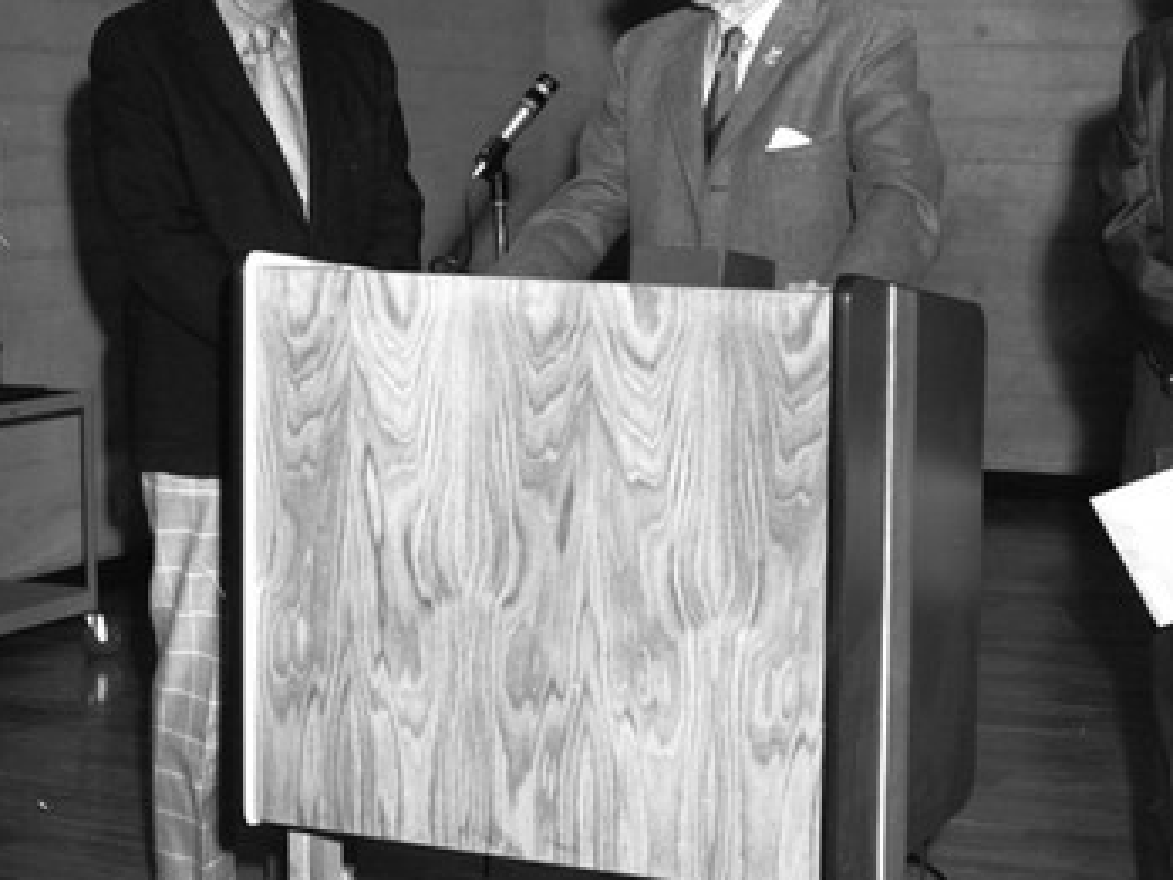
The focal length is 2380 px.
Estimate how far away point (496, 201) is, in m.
4.38
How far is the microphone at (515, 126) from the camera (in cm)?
410.5
